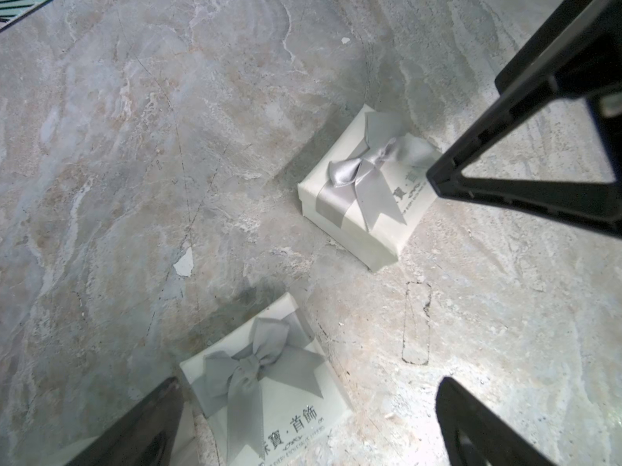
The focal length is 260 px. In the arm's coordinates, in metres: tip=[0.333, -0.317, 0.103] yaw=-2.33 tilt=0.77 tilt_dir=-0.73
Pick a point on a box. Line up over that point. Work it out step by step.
Box: at (294, 416)
Spot straight below the gripper: (312, 362)
Error right in the image ≈ -0.011 m
Error up in the image ≈ -0.025 m
Image right, in the arm's axes = (cos(yaw), sin(yaw)) = (cos(-2.33), sin(-2.33)) = (-0.688, -0.725)
Image up, in the arm's axes = (-sin(yaw), cos(yaw)) = (0.725, -0.688)
Move = error right × image right + error up × image up = -0.011 × (-0.688, -0.725) + (-0.025) × (0.725, -0.688) = (-0.011, 0.025) m
Target = tip + move = (0.333, -0.317) + (-0.011, 0.025) = (0.322, -0.292) m
Distance to move = √((-0.011)² + 0.025²) = 0.027 m
Lined up already (within 0.02 m)? 0.027 ≥ 0.02, so no
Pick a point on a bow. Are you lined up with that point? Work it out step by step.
Bow: at (278, 361)
Spot straight below the gripper: (312, 362)
Error right in the image ≈ -0.019 m
Error up in the image ≈ 0.001 m
Image right, in the arm's axes = (cos(yaw), sin(yaw)) = (cos(-2.33), sin(-2.33)) = (-0.688, -0.725)
Image up, in the arm's axes = (-sin(yaw), cos(yaw)) = (0.725, -0.688)
Move = error right × image right + error up × image up = -0.019 × (-0.688, -0.725) + 0.001 × (0.725, -0.688) = (0.014, 0.013) m
Target = tip + move = (0.333, -0.317) + (0.014, 0.013) = (0.347, -0.304) m
Distance to move = √(0.014² + 0.013²) = 0.019 m
Lined up (within 0.02 m)? 0.019 < 0.02, so yes
